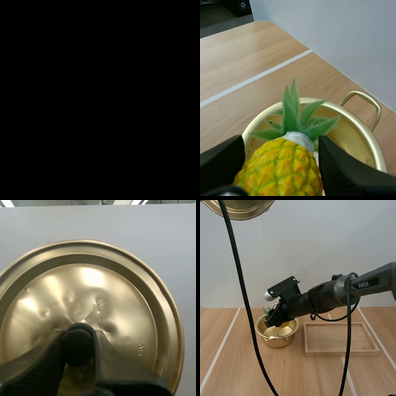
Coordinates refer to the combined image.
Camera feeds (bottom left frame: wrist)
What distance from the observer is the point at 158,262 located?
0.436 m

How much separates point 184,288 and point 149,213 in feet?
0.760

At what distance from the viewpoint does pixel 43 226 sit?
0.382 meters

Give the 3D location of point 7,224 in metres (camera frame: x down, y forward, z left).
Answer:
(-0.175, 0.372, 0.217)

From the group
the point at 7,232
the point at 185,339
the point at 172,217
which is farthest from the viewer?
the point at 185,339

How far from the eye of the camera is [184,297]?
0.466 m

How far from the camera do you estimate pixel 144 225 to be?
0.417 m

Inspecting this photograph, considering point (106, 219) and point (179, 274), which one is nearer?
point (106, 219)

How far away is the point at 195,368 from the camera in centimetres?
50.1

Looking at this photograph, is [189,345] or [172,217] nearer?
[172,217]

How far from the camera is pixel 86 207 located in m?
0.393

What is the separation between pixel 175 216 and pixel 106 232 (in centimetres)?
19.9

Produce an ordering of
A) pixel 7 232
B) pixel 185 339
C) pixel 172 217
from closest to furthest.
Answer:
pixel 7 232 < pixel 172 217 < pixel 185 339

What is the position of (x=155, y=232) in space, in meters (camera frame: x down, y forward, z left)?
(-0.177, 0.424, -0.152)

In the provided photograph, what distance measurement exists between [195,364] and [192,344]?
69 mm

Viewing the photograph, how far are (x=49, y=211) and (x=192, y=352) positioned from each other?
0.571m

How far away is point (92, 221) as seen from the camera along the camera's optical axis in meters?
0.397

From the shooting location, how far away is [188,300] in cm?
47.0

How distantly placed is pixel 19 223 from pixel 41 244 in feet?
0.232

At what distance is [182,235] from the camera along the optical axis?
43.6 centimetres

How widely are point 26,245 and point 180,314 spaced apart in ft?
1.514

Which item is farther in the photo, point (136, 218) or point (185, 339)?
point (185, 339)

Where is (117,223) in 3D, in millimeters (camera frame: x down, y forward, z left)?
(-192, 406, -50)
